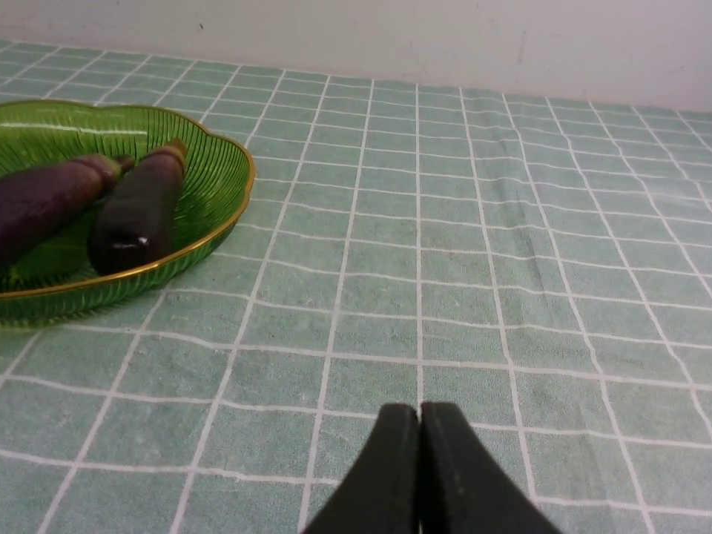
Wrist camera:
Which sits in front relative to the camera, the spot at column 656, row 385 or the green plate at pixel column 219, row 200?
The spot at column 656, row 385.

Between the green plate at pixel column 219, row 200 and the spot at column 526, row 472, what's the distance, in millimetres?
273 millimetres or so.

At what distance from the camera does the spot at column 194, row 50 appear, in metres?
Roughly 0.757 metres from the viewpoint.

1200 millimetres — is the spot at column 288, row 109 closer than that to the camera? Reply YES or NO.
YES

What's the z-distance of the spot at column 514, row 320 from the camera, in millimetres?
388 millimetres.

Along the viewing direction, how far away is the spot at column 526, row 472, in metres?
Depth: 0.294 metres.

